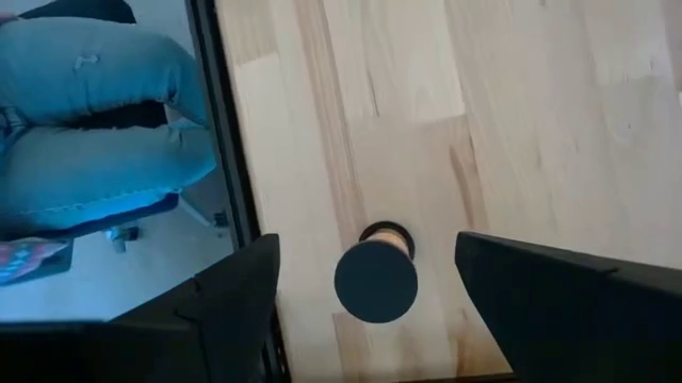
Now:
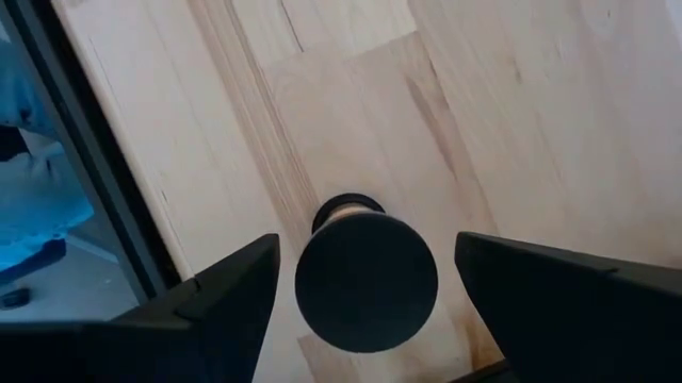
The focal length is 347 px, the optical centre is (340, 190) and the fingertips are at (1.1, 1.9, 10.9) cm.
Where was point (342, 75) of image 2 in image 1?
[403, 135]
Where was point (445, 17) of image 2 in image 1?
[490, 108]
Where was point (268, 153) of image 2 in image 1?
[339, 178]
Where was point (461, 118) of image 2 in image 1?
[486, 183]
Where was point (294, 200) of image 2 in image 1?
[350, 217]
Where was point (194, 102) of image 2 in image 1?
[298, 135]
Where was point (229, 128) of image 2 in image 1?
[317, 156]
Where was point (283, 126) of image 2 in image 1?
[354, 162]
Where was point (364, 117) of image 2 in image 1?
[412, 169]
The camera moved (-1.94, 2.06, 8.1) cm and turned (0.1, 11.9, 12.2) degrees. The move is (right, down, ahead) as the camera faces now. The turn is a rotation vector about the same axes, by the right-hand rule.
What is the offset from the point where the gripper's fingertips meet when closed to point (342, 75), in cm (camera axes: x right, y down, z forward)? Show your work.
In image 1: (403, 135)
Lens distortion: small
With the camera's turn undone = (403, 135) rotated by (-0.1, -11.9, -12.2) degrees = (318, 132)
Disparity in y = 132 - 75 = 57 px
Pixels from centre = 132 - 190 = -58 px
Depth = (focal length × move down - pixels from centre × move ahead) / disparity = (347 × 2.06 - (-58) × 8.1) / 57 = (714.82 - (-469.8)) / 57 = 1184.62 / 57 = 20.8 cm
Right of the camera = (x - centre x) × depth / focal length = (342 - 340) × 20.8 / 347 = 0.1 cm
Down from the camera = (y - centre y) × depth / focal length = (75 - 190) × 20.8 / 347 = -6.9 cm
From the fingertips = (right, down, depth) - fingertips = (0.1, -6.9, 20.8) - (1.1, 1.9, 10.9) = (-1.0, -8.8, 9.9) cm
Between the fingers? no
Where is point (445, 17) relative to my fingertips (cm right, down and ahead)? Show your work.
In image 1: (490, 108)
Lens distortion: small
With the camera's turn undone = (490, 108) rotated by (-0.1, -11.9, -12.2) degrees = (392, 93)
Disparity in y = 93 - 17 = 76 px
Pixels from centre = 93 - 190 = -97 px
Depth = (focal length × move down - pixels from centre × move ahead) / disparity = (347 × 2.06 - (-97) × 8.1) / 76 = (714.82 - (-785.7)) / 76 = 1500.52 / 76 = 19.7 cm
Right of the camera = (x - centre x) × depth / focal length = (445 - 340) × 19.7 / 347 = 6.0 cm
Down from the camera = (y - centre y) × depth / focal length = (17 - 190) × 19.7 / 347 = -9.8 cm
From the fingertips = (right, down, depth) - fingertips = (6.0, -9.8, 19.7) - (1.1, 1.9, 10.9) = (4.9, -11.7, 8.8) cm
Between the fingers? no
